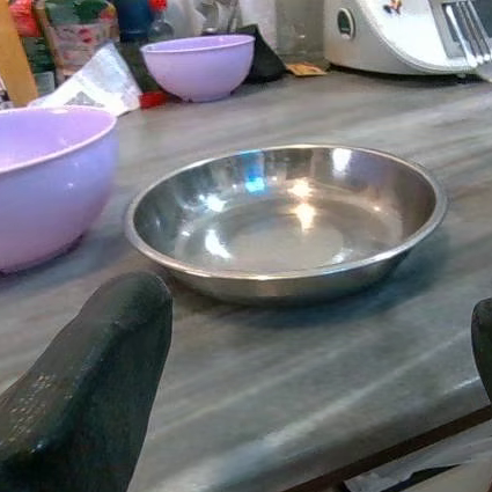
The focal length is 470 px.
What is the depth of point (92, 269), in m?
0.25
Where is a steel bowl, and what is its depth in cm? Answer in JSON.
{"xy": [284, 218], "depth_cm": 27.9}
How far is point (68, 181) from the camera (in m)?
0.22
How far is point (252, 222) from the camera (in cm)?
27.6
